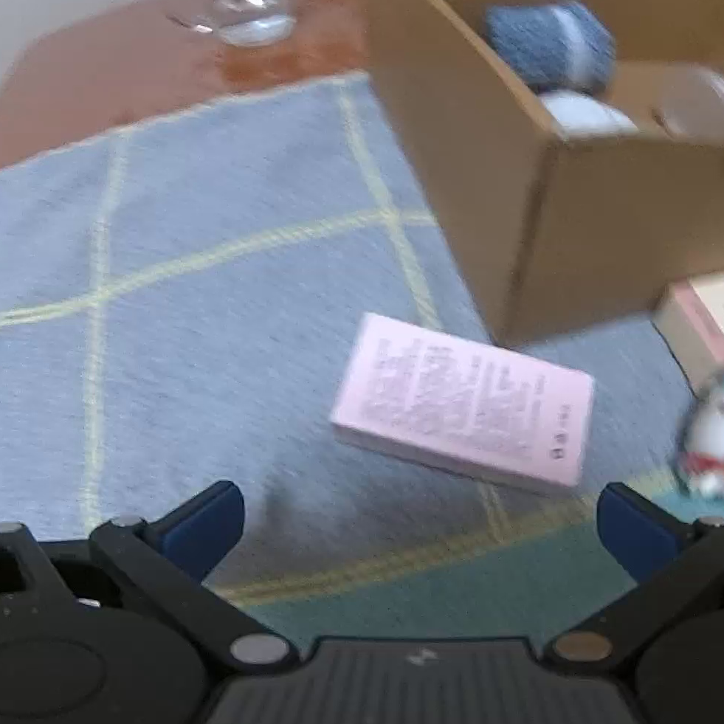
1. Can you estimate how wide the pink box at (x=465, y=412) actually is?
For the pink box at (x=465, y=412), the width is 41 mm.
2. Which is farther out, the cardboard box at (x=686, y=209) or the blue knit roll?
Between the cardboard box at (x=686, y=209) and the blue knit roll, the one lying at greater depth is the blue knit roll.
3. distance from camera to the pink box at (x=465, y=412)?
Looking through the camera, the pink box at (x=465, y=412) is about 167 mm away.
